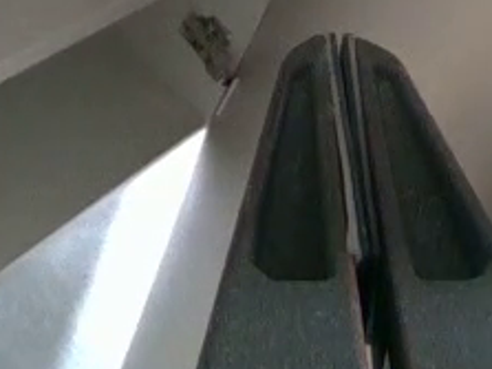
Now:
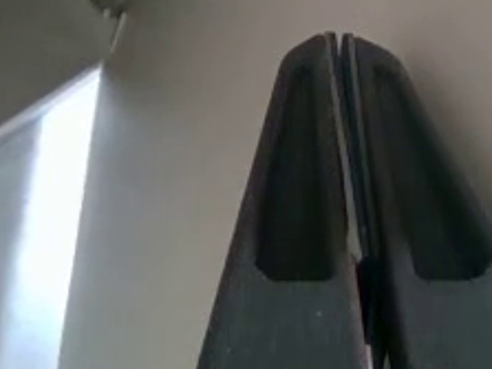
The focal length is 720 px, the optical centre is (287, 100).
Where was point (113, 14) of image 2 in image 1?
[225, 81]
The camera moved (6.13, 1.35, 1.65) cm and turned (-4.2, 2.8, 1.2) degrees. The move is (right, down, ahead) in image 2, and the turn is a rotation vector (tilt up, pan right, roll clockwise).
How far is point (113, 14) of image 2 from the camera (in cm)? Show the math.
In image 1: (225, 81)
Lens distortion: small
Corrected for the turn = (225, 81) rotated by (4.2, -2.8, -1.2) degrees = (188, 29)
Shift in x = 188 - 113 = 75 px
Pixels from centre = 188 - 287 = -99 px
Depth = (focal length * move right - pixels from centre * move ahead) / shift = (720 * 6.13 - (-99) * 1.65) / 75 = (4413.6 - (-163.35)) / 75 = 4576.95 / 75 = 61.0 cm
